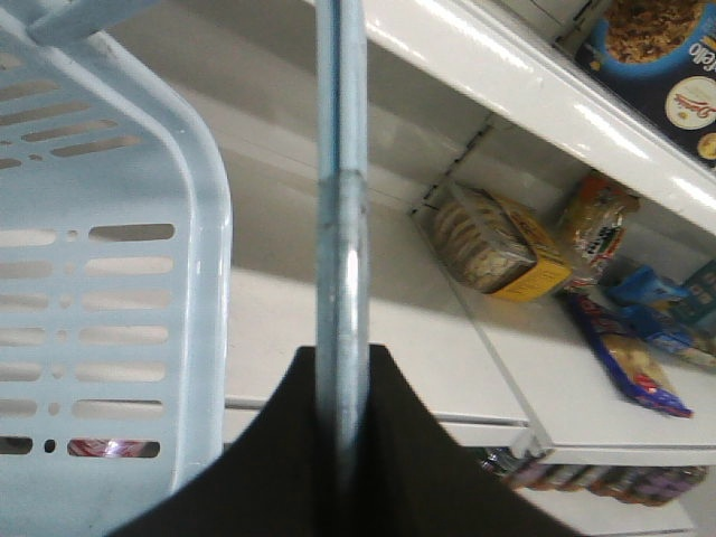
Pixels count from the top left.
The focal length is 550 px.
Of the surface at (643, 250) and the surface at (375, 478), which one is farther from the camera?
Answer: surface at (643, 250)
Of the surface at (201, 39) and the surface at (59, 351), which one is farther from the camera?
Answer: surface at (201, 39)
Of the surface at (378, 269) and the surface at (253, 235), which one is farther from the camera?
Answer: surface at (378, 269)
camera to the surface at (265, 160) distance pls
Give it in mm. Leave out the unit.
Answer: 665
